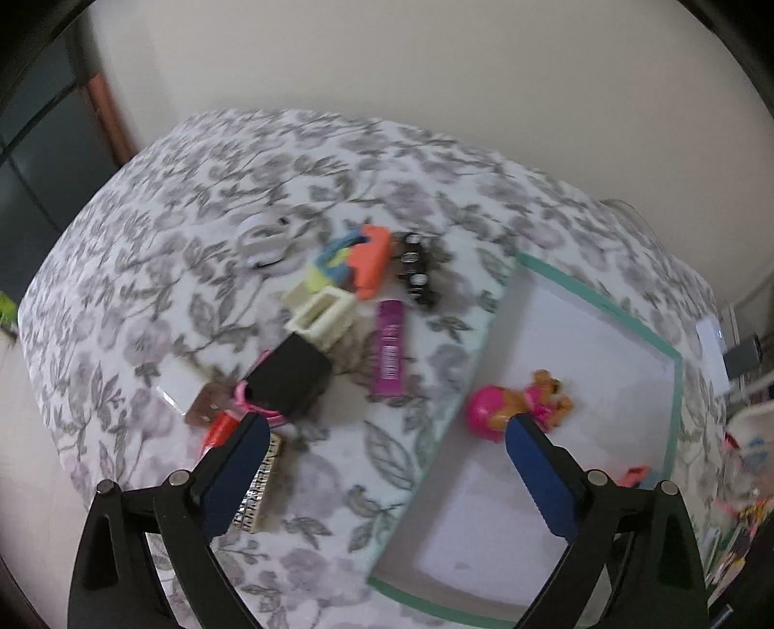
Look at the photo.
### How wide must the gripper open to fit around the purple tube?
2.5 centimeters

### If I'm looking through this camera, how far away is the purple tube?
22.9 centimeters

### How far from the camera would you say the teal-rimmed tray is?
23.4 centimeters

